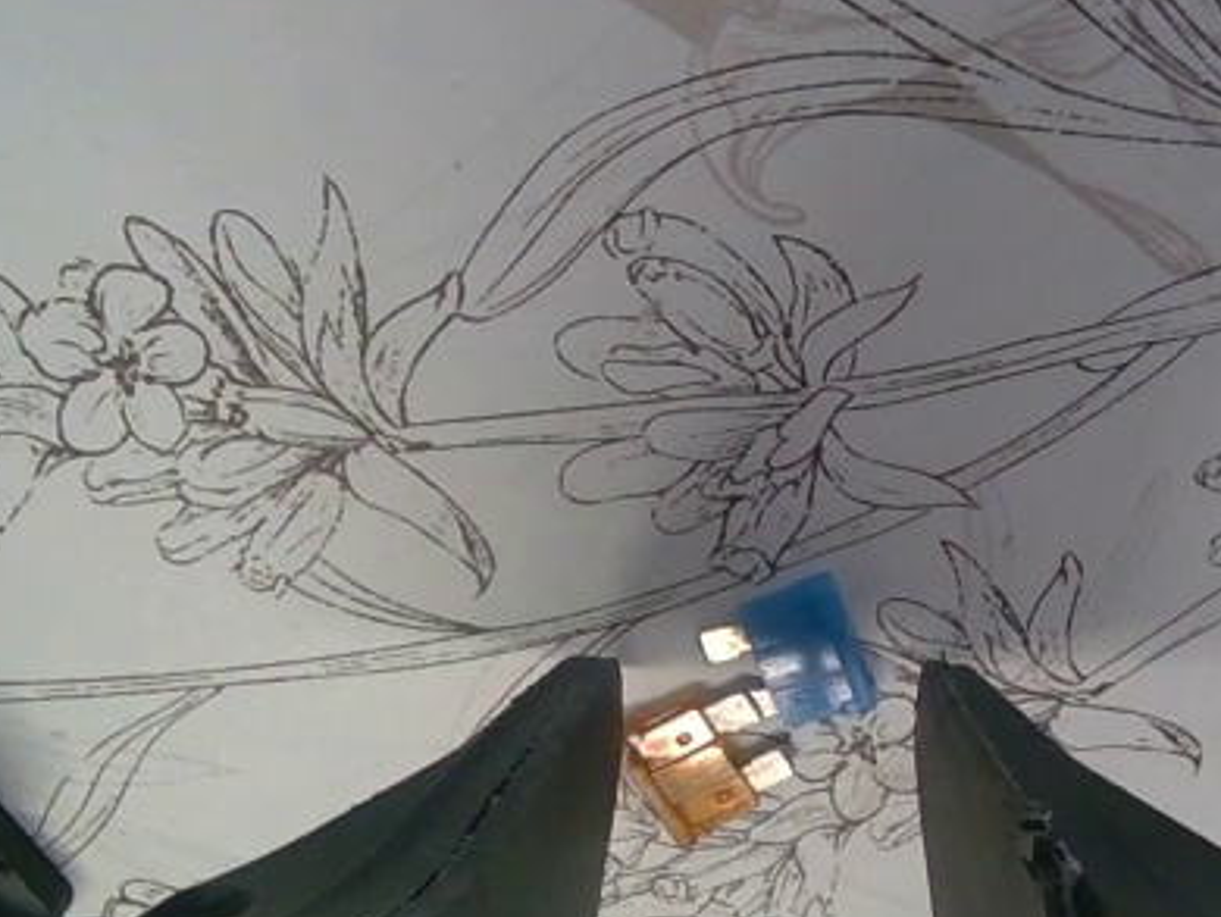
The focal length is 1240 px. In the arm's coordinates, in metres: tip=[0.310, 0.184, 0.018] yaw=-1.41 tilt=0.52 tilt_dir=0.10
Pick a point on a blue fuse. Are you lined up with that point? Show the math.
Blue fuse: pixel (809, 652)
Where the gripper would land: (739, 658)
Offset right in the picture: about 0.009 m
Offset up in the picture: about 0.001 m
Picture right, in the arm's axes = (cos(yaw), sin(yaw)) = (cos(-1.41), sin(-1.41)) = (0.160, -0.987)
Picture up, in the arm's axes = (-sin(yaw), cos(yaw)) = (0.987, 0.160)
Move = offset right * picture right + offset up * picture up = 0.009 * (0.160, -0.987) + 0.001 * (0.987, 0.160) = (0.002, -0.009) m
Target = tip + move = (0.310, 0.184) + (0.002, -0.009) = (0.312, 0.175) m
Distance to move = sqrt(0.002^2 + (-0.009)^2) = 0.009 m
Lined up (within 0.02 m)? 0.009 < 0.02, so yes
